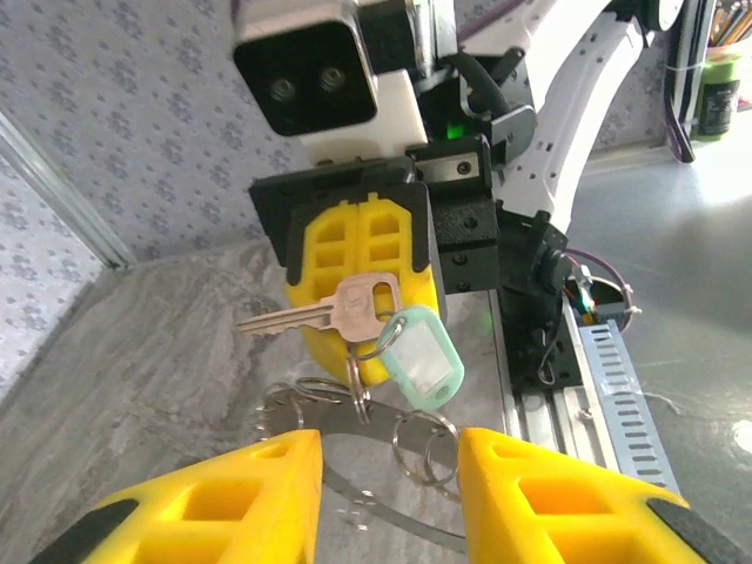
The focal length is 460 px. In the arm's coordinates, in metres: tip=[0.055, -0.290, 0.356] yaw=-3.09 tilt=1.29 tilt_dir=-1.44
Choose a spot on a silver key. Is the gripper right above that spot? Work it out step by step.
Silver key: at (323, 315)
Going straight down, the gripper lands: below the picture
Error right in the picture: about -0.024 m
Error up in the picture: about 0.055 m
Picture right, in the arm's axes = (cos(yaw), sin(yaw)) = (cos(-3.09), sin(-3.09)) = (-0.999, -0.052)
Picture up, in the arm's axes = (-sin(yaw), cos(yaw)) = (0.052, -0.999)
Move = error right * picture right + error up * picture up = -0.024 * (-0.999, -0.052) + 0.055 * (0.052, -0.999) = (0.027, -0.054) m
Goal = tip + move = (0.055, -0.290) + (0.027, -0.054) = (0.082, -0.344) m
Distance to move = sqrt(0.027^2 + (-0.054)^2) = 0.060 m
Lined up (within 0.02 m)? 0.060 >= 0.02, so no
